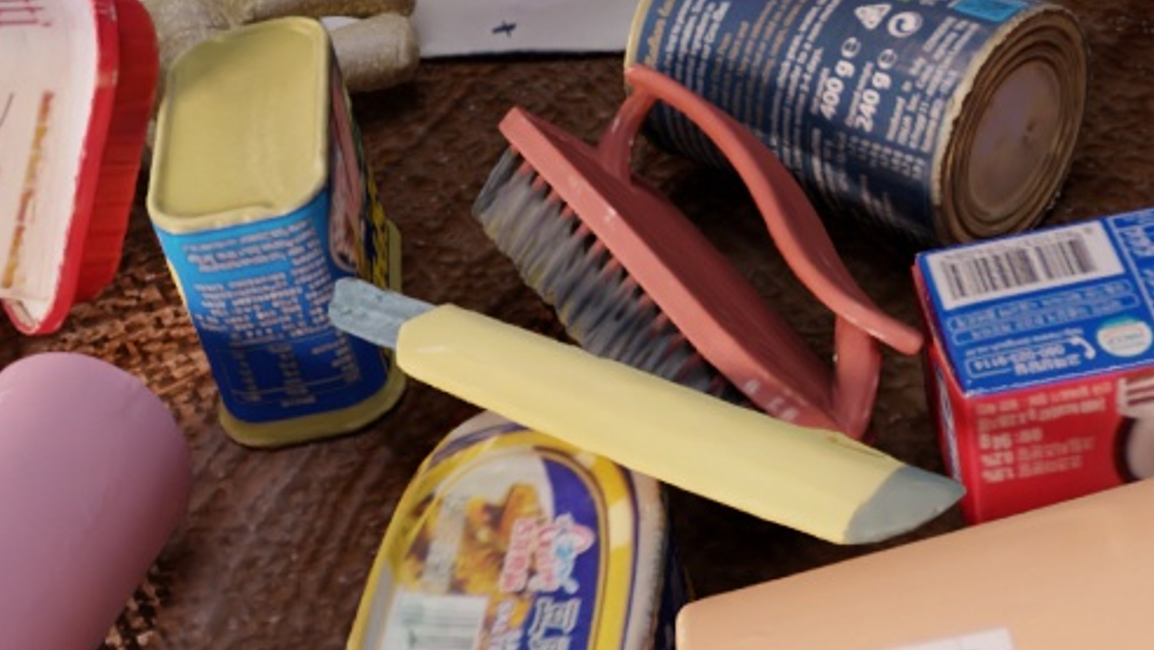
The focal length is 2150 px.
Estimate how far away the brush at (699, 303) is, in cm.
57.1
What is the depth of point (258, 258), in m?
0.606
